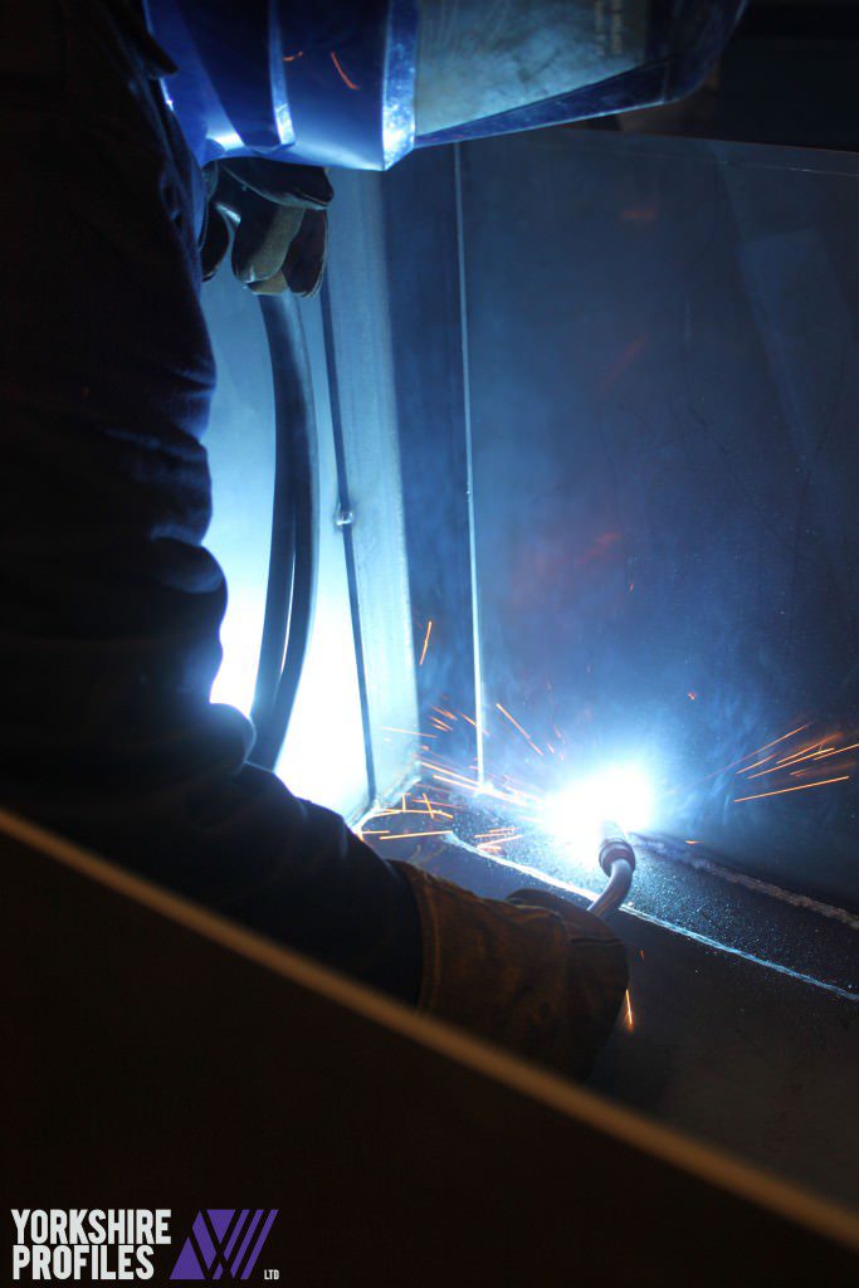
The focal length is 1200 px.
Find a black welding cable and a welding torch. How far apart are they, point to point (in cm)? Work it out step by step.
Black welding cable: pixel (286, 531), depth ≈ 108.7 cm
Welding torch: pixel (613, 868), depth ≈ 106.3 cm
Difference across the image ≈ 41.9 cm
Depth difference = 108.7 − 106.3 = 2.4 cm
Total distance = √(difference across the image² + depth difference²) = √(41.9² + 2.4²) = 42.0 cm
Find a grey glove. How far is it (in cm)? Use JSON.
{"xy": [267, 223], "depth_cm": 93.1}
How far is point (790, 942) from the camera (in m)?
1.074
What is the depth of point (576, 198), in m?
1.013
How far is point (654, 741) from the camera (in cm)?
118.5
